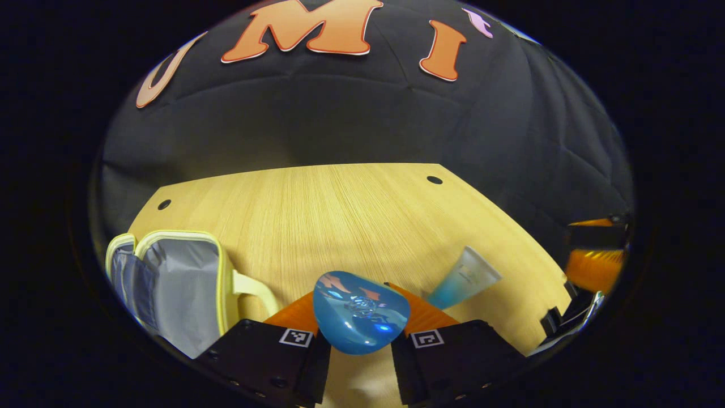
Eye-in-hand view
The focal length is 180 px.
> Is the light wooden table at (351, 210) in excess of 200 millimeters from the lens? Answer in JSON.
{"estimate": true}
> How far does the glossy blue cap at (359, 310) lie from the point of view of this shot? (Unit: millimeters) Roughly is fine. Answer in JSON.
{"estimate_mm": 77}
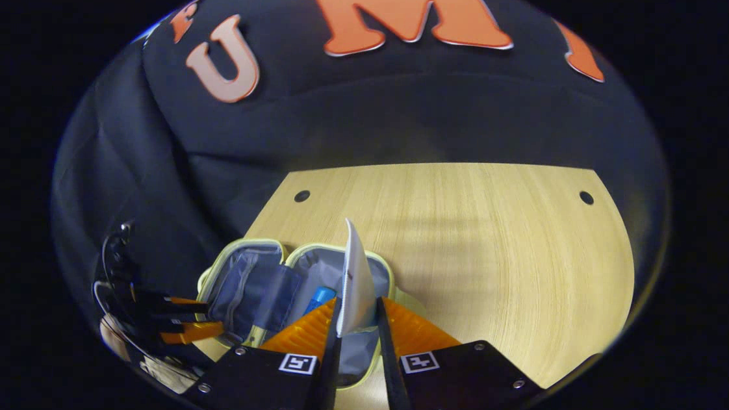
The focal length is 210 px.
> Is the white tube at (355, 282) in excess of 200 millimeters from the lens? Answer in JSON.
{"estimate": false}
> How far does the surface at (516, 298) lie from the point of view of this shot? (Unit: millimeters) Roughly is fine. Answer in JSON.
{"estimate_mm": 259}
